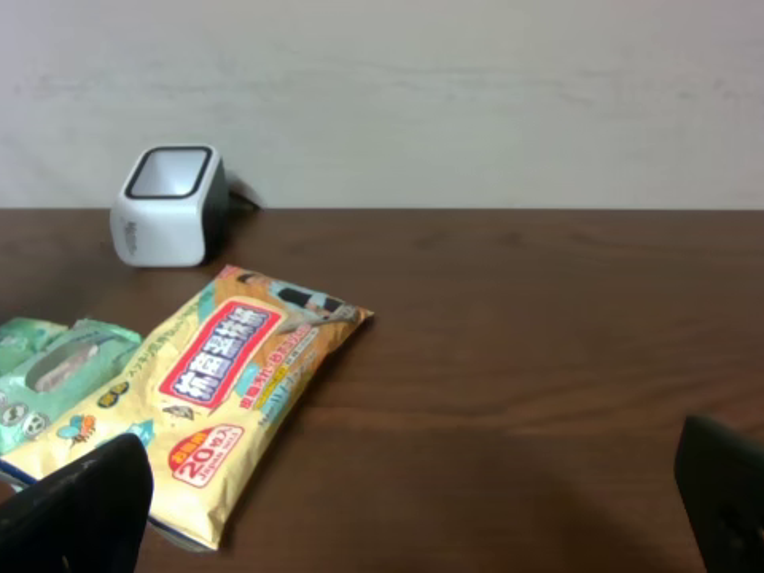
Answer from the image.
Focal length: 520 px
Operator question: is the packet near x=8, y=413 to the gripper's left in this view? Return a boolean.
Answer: true
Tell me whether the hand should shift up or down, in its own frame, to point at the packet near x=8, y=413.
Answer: down
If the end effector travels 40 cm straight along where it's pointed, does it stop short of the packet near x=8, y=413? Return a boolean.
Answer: false
